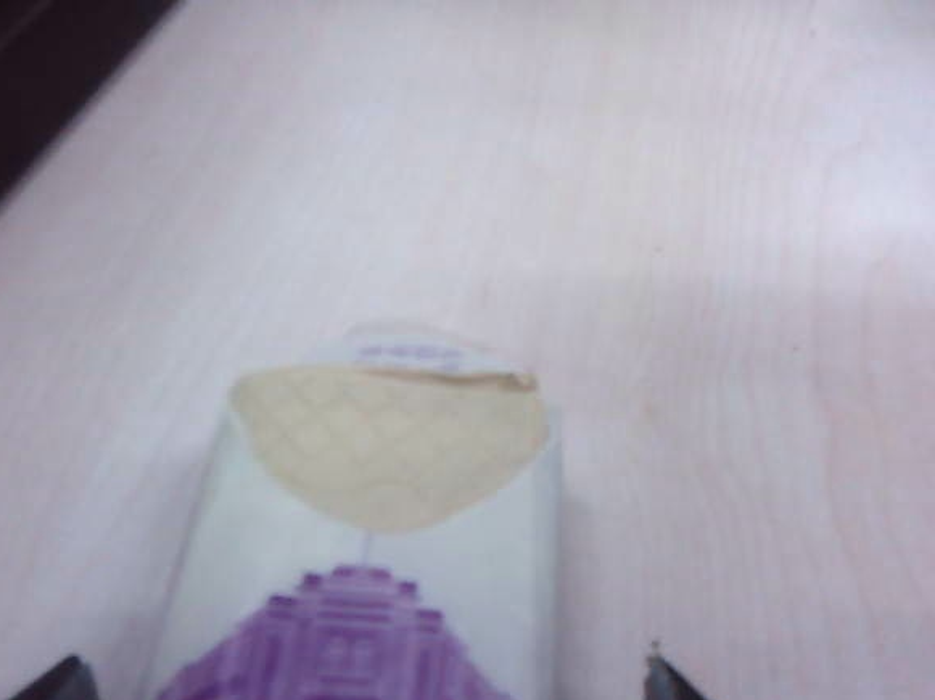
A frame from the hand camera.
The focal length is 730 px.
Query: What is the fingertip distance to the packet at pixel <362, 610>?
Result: 1.1 centimetres
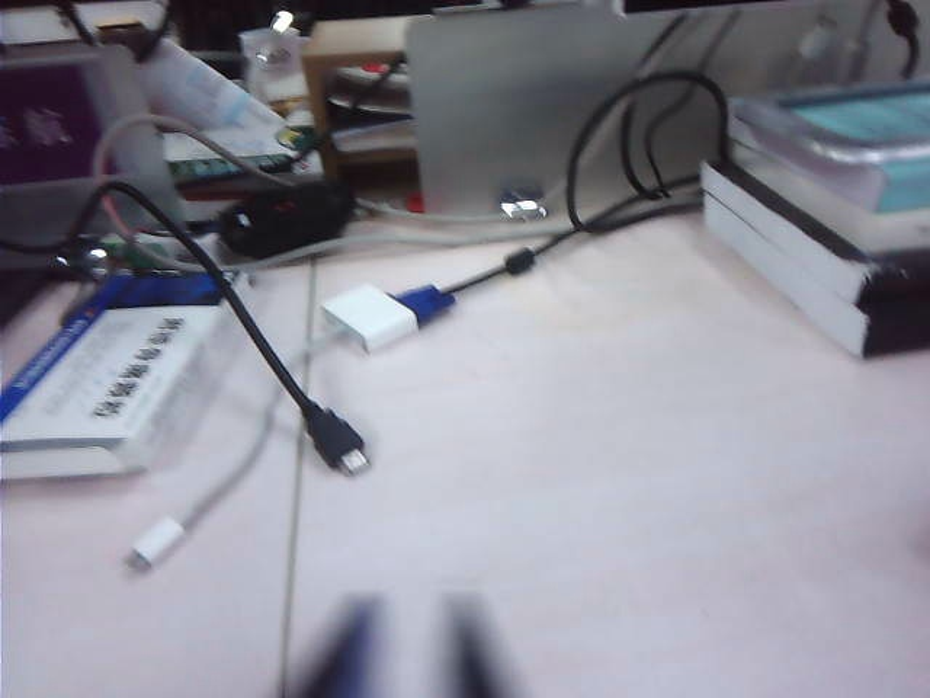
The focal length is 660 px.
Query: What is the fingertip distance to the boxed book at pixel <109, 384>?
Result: 33.6 centimetres
